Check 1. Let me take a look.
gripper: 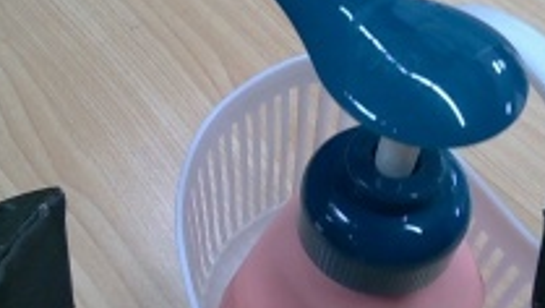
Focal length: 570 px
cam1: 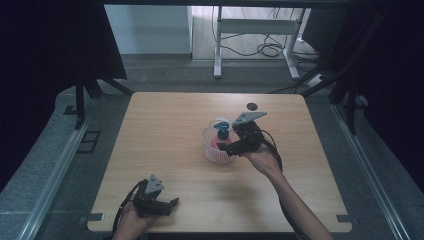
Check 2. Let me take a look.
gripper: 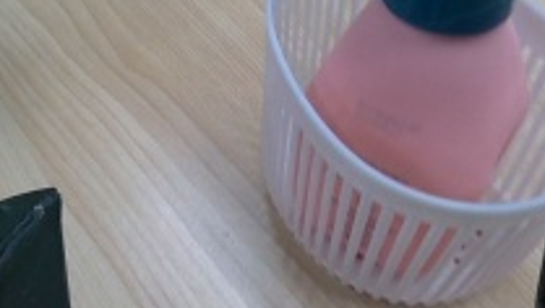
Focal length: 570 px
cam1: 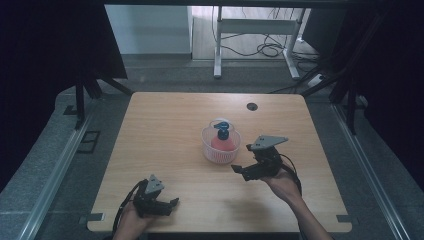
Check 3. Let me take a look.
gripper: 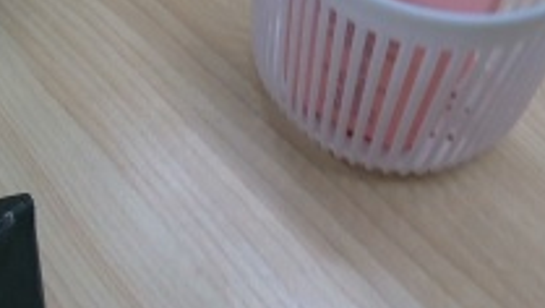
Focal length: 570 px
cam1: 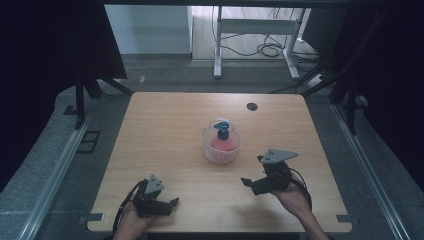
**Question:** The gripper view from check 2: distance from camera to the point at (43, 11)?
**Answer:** About 0.347 m.

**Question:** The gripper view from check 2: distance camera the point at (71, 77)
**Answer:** About 0.312 m.

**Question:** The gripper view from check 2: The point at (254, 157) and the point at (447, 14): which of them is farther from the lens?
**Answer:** The point at (254, 157).

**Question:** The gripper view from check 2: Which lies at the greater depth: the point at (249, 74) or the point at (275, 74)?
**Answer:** The point at (249, 74).

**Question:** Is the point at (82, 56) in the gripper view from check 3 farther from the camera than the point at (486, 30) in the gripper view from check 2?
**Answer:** Yep.

